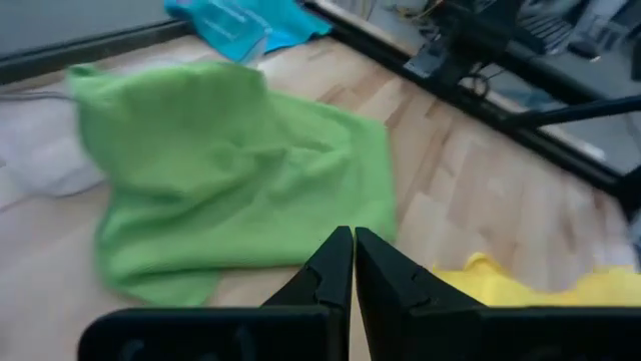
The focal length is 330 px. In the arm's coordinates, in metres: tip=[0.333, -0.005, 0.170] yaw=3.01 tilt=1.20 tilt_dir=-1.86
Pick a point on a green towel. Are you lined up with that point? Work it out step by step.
Green towel: at (230, 171)
Going straight down, the gripper lands: below the picture
Error right in the picture ≈ -0.050 m
Error up in the picture ≈ 0.160 m
Picture right, in the arm's axes = (cos(yaw), sin(yaw)) = (cos(3.01), sin(3.01)) = (-0.991, 0.131)
Picture up, in the arm's axes = (-sin(yaw), cos(yaw)) = (-0.131, -0.991)
Move = error right × picture right + error up × picture up = -0.050 × (-0.991, 0.131) + 0.160 × (-0.131, -0.991) = (0.029, -0.165) m
Target = tip + move = (0.333, -0.005) + (0.029, -0.165) = (0.362, -0.170) m
Distance to move = √(0.029² + (-0.165)²) = 0.168 m
Lined up (within 0.02 m)? 0.168 ≥ 0.02, so no
